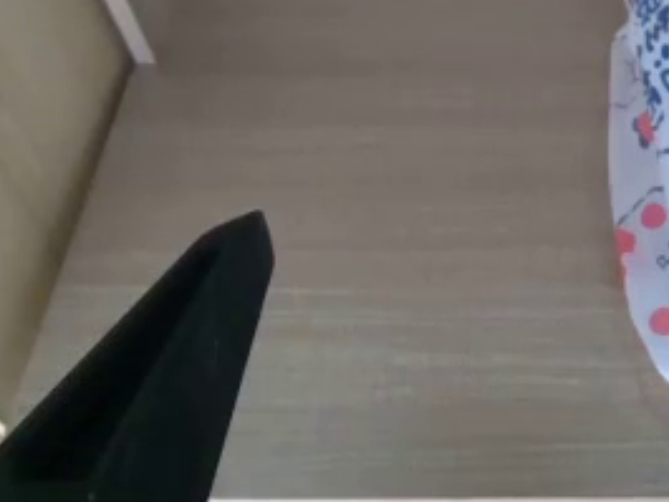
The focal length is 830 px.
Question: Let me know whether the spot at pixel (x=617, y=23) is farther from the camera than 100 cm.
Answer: no

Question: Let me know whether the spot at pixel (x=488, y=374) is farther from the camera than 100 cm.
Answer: no

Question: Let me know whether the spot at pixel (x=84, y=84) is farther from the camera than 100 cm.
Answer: no

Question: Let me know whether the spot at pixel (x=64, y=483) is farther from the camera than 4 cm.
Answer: yes

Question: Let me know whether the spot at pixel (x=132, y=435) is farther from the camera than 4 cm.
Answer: yes

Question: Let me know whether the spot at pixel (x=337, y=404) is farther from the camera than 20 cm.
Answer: yes

